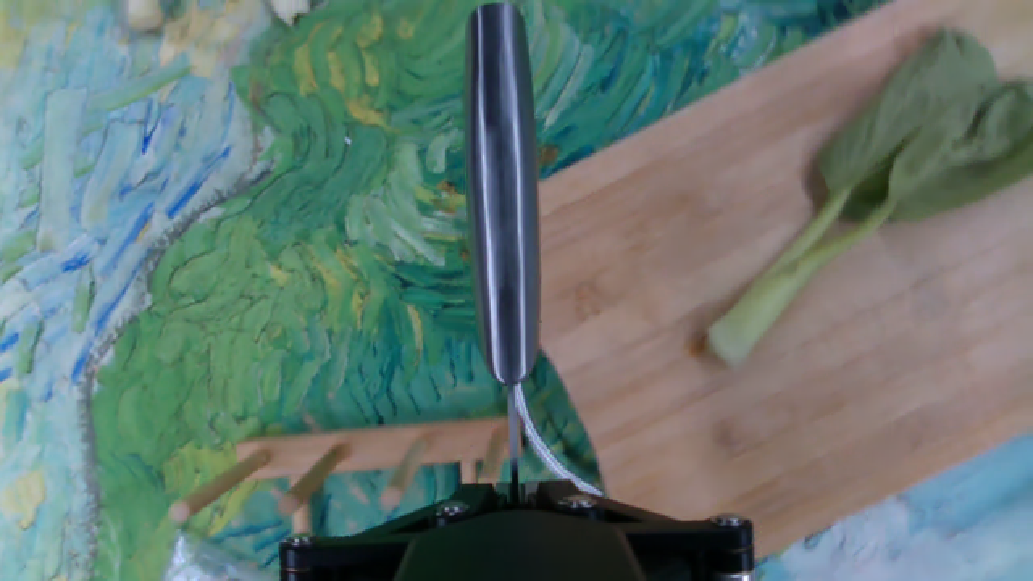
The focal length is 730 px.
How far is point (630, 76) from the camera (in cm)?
38.5
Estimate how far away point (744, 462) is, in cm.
37.4
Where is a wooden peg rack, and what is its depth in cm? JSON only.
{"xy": [323, 460], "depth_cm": 35.5}
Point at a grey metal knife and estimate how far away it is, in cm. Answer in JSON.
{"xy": [502, 208], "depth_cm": 15.9}
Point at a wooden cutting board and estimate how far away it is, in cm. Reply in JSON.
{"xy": [678, 291], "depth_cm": 37.0}
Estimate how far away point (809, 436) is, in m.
0.373
